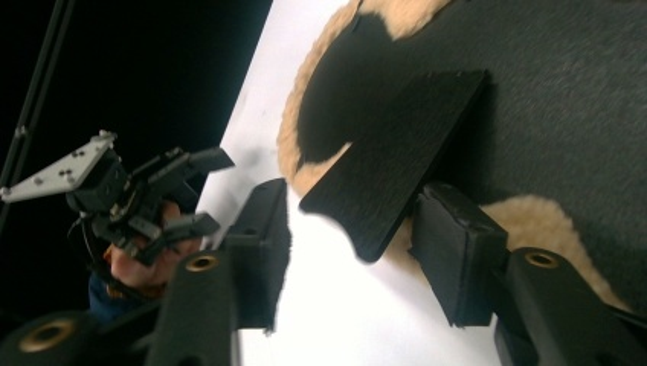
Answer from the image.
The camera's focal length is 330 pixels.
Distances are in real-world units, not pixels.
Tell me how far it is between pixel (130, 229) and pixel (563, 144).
About 0.315 meters.
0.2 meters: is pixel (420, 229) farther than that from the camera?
No.
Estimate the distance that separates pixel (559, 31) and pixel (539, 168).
About 0.052 meters.
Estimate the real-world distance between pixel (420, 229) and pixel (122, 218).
About 0.284 meters.
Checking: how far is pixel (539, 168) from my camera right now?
About 0.111 meters.
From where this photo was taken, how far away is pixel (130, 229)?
About 0.292 meters.
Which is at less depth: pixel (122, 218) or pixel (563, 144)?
Pixel (563, 144).
